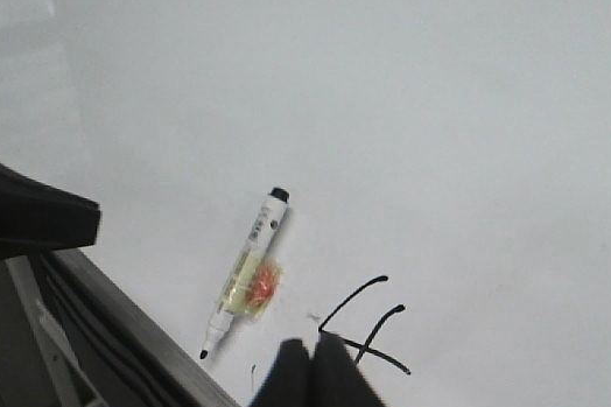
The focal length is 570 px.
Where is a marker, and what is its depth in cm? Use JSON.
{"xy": [232, 302], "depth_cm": 39.0}
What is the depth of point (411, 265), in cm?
35.4
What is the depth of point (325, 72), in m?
0.429
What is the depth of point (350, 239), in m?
0.382
